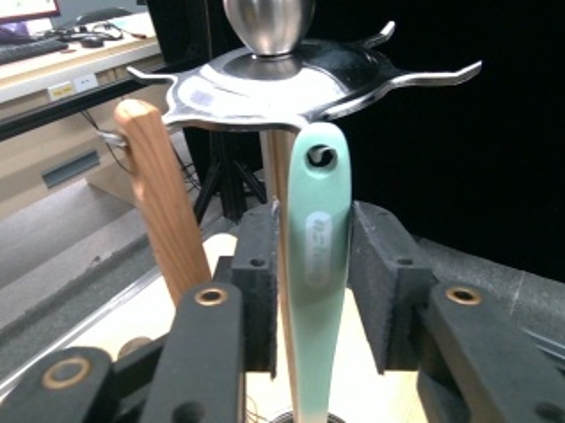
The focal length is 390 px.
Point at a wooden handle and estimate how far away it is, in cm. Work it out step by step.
Position in the image: (160, 194)
Edges: (139, 206), (184, 191)
Span in the image = sqrt((184 - 139)**2 + (206 - 191)**2) = 47 px
True span ~ 1.6 cm
Distance from the camera = focal length * true span / span in the image = 390 * 1.6 / 47 = 13.3 cm
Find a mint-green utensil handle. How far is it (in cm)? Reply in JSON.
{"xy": [318, 267], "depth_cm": 11.7}
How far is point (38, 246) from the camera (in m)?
1.61
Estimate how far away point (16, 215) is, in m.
1.79
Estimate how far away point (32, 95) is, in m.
1.18
